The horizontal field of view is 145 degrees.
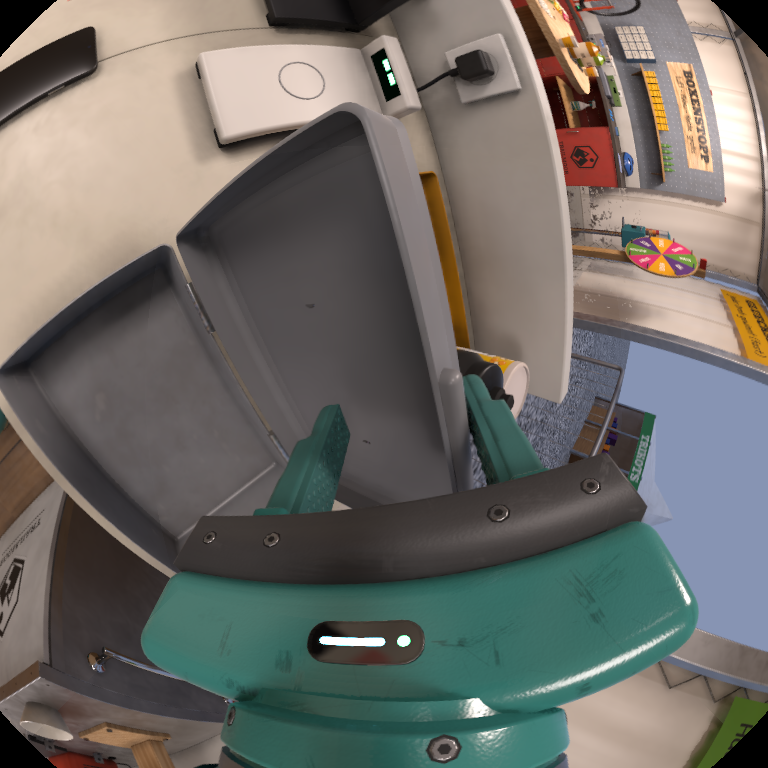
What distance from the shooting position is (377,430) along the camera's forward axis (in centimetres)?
19.4

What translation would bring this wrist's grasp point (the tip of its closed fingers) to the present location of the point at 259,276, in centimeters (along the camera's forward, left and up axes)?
(1.5, 8.5, 7.7)

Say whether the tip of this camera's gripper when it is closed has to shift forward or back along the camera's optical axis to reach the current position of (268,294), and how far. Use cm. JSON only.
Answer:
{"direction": "forward", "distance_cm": 2.0}

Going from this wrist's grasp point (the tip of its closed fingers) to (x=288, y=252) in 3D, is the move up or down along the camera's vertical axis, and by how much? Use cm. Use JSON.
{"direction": "up", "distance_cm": 7.9}

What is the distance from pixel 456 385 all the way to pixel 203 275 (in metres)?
0.181

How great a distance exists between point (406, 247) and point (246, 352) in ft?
0.576

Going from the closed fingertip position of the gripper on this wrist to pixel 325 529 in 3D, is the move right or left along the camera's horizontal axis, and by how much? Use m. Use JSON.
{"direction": "left", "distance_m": 0.022}

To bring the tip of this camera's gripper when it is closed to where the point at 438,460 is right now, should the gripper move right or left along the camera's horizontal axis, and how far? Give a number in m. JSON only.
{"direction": "right", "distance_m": 0.023}

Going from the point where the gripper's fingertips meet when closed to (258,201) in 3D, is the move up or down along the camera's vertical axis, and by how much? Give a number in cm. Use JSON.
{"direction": "up", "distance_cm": 10.5}

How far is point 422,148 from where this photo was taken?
0.326m

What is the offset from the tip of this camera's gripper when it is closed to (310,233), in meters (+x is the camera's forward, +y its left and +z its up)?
(-0.028, 0.042, 0.080)

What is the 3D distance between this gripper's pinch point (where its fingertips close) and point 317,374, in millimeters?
70

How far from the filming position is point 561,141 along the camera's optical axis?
1.893 m

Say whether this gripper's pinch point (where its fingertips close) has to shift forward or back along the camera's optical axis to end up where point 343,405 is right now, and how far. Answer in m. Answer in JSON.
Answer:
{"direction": "forward", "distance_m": 0.048}

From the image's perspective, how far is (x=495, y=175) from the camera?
308 mm

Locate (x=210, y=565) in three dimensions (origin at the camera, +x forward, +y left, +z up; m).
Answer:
(0.055, 0.041, -0.043)

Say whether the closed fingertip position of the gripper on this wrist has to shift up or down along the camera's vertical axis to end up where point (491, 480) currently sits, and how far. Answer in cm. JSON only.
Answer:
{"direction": "down", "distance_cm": 1.8}

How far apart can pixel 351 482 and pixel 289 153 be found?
257mm

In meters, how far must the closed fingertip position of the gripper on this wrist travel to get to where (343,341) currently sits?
0.046

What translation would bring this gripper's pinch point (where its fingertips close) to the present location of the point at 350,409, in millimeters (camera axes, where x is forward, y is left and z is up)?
(45, 31, -5)
